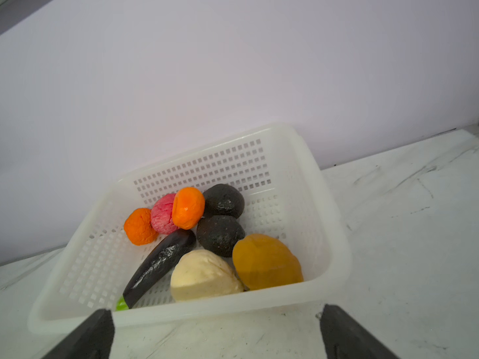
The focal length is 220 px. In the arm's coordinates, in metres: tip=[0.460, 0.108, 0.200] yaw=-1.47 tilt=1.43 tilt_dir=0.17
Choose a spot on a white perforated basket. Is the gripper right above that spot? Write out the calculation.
White perforated basket: pixel (263, 161)
Going straight down, the gripper lands: below the image
Offset right in the image ≈ 0.045 m
Offset up in the image ≈ 0.285 m
Image right, in the arm's axes = (cos(yaw), sin(yaw)) = (cos(-1.47), sin(-1.47)) = (0.101, -0.995)
Image up, in the arm's axes = (-sin(yaw), cos(yaw)) = (0.995, 0.101)
Move = offset right × image right + offset up × image up = 0.045 × (0.101, -0.995) + 0.285 × (0.995, 0.101) = (0.288, -0.016) m
Goal = tip + move = (0.460, 0.108) + (0.288, -0.016) = (0.748, 0.092) m
Distance to move = √(0.288² + (-0.016)²) = 0.288 m
Lined up (within 0.02 m)? 0.288 ≥ 0.02, so no
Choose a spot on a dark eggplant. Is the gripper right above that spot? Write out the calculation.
Dark eggplant: pixel (177, 243)
Going straight down, the gripper lands: below the image
Offset right in the image ≈ -0.112 m
Offset up in the image ≈ 0.181 m
Image right, in the arm's axes = (cos(yaw), sin(yaw)) = (cos(-1.47), sin(-1.47)) = (0.101, -0.995)
Image up, in the arm's axes = (-sin(yaw), cos(yaw)) = (0.995, 0.101)
Move = offset right × image right + offset up × image up = -0.112 × (0.101, -0.995) + 0.181 × (0.995, 0.101) = (0.169, 0.130) m
Goal = tip + move = (0.460, 0.108) + (0.169, 0.130) = (0.629, 0.238) m
Distance to move = √(0.169² + 0.130²) = 0.213 m
Lined up (within 0.02 m)? 0.213 ≥ 0.02, so no
